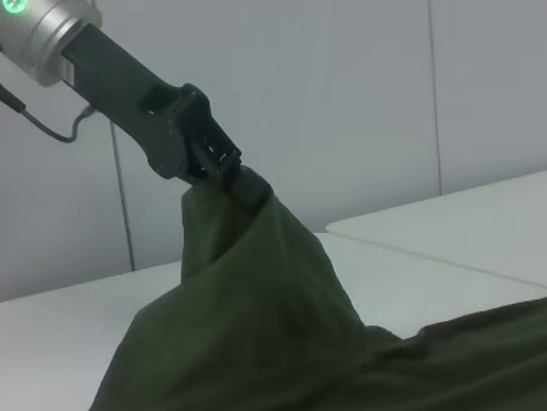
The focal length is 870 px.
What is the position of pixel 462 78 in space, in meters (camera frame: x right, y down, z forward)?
(0.214, -0.144, 1.004)

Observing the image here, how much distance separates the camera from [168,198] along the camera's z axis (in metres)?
0.841

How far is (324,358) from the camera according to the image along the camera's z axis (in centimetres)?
50.9

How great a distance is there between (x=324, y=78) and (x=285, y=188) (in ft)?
0.400

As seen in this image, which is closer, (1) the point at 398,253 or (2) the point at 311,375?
(2) the point at 311,375

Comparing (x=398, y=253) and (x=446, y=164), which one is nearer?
(x=398, y=253)

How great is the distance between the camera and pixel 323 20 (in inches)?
35.53

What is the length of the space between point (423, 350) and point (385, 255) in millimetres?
271

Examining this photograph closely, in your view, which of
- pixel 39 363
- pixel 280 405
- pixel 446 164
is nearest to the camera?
pixel 280 405

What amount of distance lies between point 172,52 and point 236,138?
106 millimetres

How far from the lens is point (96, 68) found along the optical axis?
0.538 meters

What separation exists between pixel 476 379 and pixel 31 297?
42.9 cm

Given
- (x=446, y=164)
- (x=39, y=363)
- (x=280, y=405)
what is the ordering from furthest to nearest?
(x=446, y=164) > (x=39, y=363) > (x=280, y=405)

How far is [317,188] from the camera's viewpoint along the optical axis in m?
0.930

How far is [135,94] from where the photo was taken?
53.8cm

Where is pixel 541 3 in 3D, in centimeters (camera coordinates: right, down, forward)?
(31.1, -23.4, 103.6)

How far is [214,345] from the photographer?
0.500m

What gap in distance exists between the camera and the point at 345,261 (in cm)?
78.1

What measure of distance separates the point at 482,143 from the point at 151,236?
0.425m

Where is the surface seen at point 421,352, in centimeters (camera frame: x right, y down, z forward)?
(8.6, 8.6, 51.5)

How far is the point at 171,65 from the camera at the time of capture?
2.716 feet

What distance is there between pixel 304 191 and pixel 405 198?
0.138 m
